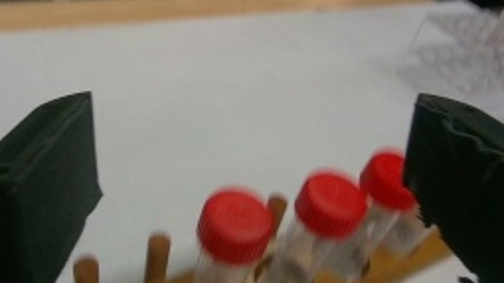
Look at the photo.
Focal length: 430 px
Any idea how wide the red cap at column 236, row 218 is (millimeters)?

Somewhere near 20 mm.

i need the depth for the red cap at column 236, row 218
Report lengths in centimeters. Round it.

Estimated at 12 cm.

